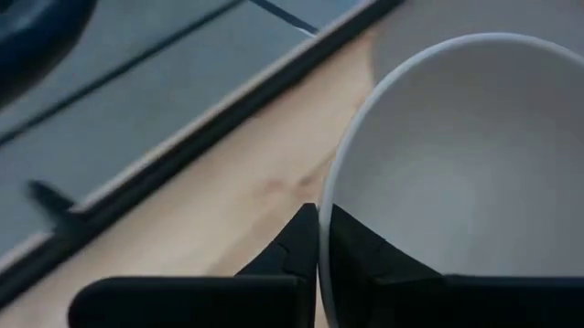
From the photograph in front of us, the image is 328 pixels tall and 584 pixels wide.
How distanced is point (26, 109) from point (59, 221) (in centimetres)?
178.2

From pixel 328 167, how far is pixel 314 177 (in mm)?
18

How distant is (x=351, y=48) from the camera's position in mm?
382

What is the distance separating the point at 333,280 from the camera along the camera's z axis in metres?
0.086

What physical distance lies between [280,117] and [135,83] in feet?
5.129

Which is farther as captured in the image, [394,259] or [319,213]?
[319,213]

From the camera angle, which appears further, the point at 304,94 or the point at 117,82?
the point at 117,82

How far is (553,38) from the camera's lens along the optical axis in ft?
1.237

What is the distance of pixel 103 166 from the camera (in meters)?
1.339

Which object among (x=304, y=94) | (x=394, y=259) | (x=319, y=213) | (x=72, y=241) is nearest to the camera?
(x=394, y=259)

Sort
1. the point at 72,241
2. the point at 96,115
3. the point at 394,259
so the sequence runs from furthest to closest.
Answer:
the point at 96,115
the point at 72,241
the point at 394,259

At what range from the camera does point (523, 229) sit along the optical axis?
5.35 inches

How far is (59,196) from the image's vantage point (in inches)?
10.18

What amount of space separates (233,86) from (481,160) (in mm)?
1524

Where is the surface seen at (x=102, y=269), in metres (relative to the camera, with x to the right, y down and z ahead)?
(-0.165, 0.091, 0.254)

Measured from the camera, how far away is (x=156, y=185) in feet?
0.951

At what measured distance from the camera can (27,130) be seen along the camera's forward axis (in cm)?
146.2

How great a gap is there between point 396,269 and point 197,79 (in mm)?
1687

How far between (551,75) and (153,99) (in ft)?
5.461

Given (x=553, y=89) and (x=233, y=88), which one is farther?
(x=233, y=88)

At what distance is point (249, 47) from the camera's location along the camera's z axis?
1704 mm

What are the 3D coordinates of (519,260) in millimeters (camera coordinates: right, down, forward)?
(105, 45, 134)

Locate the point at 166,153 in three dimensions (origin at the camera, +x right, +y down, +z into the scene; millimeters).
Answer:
(-125, -11, 295)
